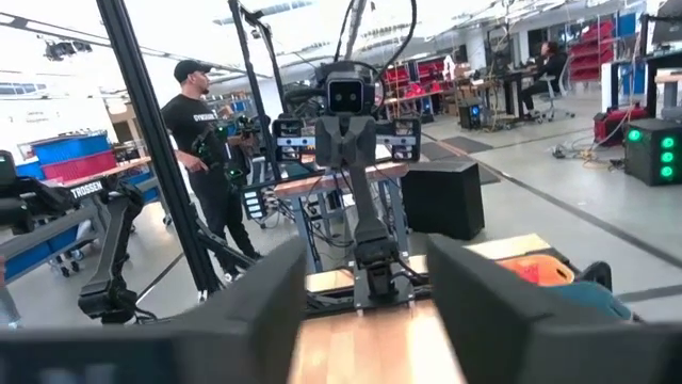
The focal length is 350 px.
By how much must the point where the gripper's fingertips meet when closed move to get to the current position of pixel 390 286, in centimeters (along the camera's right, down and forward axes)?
(9.5, 18.2, 60.1)

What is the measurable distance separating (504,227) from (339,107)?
259.5 cm

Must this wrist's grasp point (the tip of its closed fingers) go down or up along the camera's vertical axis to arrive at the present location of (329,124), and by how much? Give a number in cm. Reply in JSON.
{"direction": "up", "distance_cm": 10.3}

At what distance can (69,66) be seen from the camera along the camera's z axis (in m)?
4.253

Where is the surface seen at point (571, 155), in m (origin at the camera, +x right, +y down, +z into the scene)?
(2.686, -0.393, 3.935)

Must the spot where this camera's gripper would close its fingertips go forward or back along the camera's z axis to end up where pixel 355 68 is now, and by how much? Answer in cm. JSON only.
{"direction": "forward", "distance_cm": 40.3}

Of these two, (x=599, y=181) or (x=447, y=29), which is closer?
(x=599, y=181)

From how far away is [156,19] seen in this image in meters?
4.214

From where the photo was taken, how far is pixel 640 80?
3603 millimetres

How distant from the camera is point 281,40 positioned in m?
4.915

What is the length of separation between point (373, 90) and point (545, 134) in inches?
219.62

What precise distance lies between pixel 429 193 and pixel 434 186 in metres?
0.075

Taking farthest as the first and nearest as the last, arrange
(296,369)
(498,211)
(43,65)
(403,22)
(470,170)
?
1. (403,22)
2. (43,65)
3. (498,211)
4. (470,170)
5. (296,369)

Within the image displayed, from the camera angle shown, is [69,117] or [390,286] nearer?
[390,286]

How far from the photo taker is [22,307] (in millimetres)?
3039

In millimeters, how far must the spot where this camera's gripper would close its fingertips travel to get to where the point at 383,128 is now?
369

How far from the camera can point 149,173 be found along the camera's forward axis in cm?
397.1

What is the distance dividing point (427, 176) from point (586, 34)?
448.5 cm

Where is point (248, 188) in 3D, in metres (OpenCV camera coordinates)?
(-0.526, -0.006, 1.995)

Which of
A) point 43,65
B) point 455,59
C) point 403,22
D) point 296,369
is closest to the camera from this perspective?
point 296,369

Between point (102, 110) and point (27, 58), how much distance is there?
882 mm

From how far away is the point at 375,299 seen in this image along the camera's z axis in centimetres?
70.1

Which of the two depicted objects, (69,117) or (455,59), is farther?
(455,59)

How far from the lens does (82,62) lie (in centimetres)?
433.6

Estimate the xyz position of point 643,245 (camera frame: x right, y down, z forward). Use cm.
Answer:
(188.6, 35.2, 210.7)

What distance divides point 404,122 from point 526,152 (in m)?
4.676

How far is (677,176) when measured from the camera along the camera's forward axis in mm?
2815
